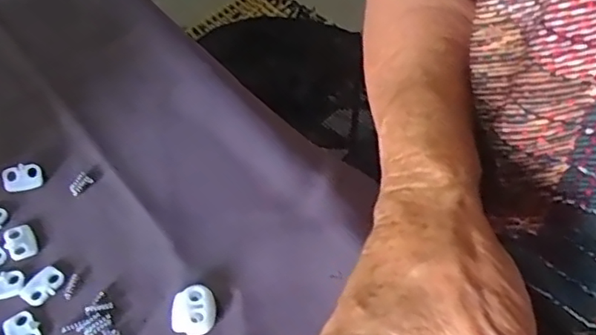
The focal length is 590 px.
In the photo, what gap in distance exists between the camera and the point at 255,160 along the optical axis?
0.314 m

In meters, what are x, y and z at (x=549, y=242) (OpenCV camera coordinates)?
(0.104, 0.031, 0.246)

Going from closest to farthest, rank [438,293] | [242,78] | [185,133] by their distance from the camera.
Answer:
[438,293], [185,133], [242,78]

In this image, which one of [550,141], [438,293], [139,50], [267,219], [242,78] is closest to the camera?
[438,293]

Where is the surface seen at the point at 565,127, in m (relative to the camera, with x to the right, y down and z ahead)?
(0.088, -0.013, 0.198)

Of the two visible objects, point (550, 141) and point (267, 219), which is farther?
point (267, 219)

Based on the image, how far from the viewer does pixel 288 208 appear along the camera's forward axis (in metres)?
0.292

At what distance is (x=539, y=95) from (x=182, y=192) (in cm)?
17.5

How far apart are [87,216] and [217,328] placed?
0.091 meters

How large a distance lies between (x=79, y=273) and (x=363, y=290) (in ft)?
0.510

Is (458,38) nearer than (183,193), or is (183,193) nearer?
(458,38)

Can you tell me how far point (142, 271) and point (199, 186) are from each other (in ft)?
0.181

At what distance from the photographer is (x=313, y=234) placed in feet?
0.922

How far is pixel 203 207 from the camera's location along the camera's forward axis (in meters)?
0.294

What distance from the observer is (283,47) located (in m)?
0.774

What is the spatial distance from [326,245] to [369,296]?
11.1 centimetres

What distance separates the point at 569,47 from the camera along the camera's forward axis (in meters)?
0.182

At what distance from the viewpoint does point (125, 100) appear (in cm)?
34.1

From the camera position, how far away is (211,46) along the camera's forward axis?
749mm

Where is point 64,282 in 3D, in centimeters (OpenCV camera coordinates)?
(-10.5, 5.2, 26.5)

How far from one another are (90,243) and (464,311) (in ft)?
0.610

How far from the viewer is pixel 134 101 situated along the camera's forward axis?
342 mm

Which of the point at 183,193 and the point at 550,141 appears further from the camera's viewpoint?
the point at 183,193
